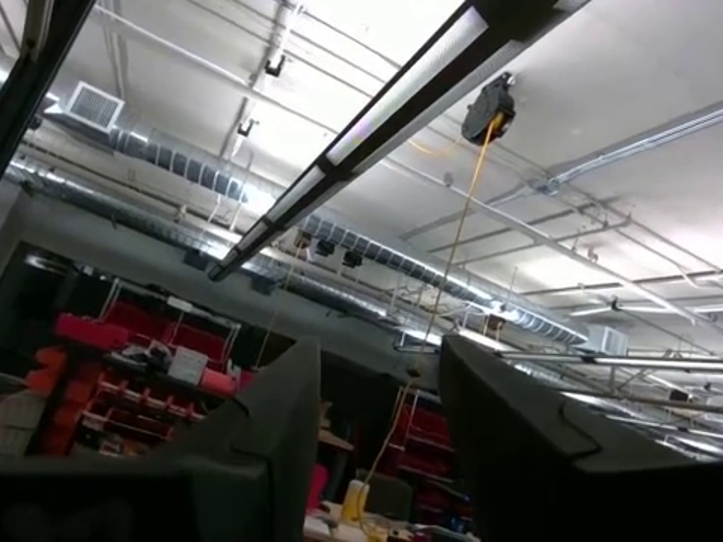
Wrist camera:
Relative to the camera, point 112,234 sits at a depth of 5.18 metres.
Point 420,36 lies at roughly 2.45 metres from the camera.
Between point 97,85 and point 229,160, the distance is 1.17 metres.
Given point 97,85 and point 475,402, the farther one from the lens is point 97,85.
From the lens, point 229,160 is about 4.23 metres away.
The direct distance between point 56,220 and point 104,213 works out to 0.59 metres.
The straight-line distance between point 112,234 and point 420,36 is 4.15 metres.
